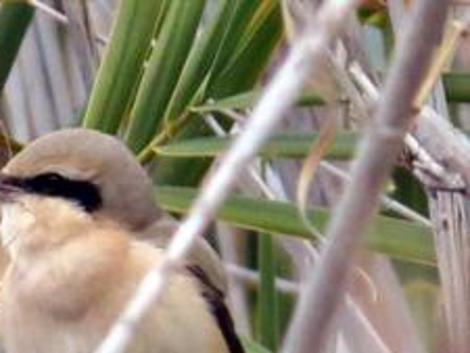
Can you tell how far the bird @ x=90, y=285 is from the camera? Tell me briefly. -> Somewhere near 0.742 m.
